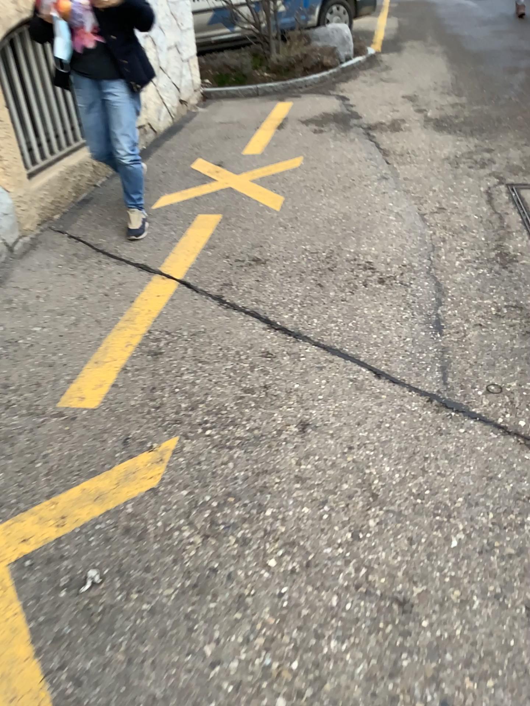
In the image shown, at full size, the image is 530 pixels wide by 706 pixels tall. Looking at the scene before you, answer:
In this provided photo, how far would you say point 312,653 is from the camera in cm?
125

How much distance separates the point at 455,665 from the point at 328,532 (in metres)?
0.42

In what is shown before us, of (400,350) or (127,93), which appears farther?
(127,93)

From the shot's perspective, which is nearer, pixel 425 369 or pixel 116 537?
pixel 116 537

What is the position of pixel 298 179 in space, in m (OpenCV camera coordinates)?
(0.23, -1.10, 3.85)

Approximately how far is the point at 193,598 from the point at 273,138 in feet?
13.2

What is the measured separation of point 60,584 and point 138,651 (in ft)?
0.92

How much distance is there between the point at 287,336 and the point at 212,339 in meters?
0.30

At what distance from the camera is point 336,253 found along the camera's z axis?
9.53ft

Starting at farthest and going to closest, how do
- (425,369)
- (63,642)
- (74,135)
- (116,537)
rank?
(74,135) > (425,369) > (116,537) > (63,642)

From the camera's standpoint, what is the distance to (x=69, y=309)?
260 centimetres

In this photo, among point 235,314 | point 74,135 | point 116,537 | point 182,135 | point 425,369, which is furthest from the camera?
point 182,135

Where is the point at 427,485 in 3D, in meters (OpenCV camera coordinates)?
(0.46, 0.39, 1.62)

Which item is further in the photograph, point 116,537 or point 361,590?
point 116,537

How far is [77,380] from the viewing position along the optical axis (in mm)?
2133

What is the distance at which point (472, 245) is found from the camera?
9.44ft

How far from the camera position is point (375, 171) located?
12.8ft

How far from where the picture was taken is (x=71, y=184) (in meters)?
3.79

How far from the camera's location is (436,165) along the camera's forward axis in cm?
393

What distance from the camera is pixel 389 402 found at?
1939 millimetres

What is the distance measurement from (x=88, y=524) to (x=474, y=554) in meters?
1.01

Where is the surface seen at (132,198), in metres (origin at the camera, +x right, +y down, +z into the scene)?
(-0.72, -0.80, 3.19)

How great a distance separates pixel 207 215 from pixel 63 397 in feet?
5.61
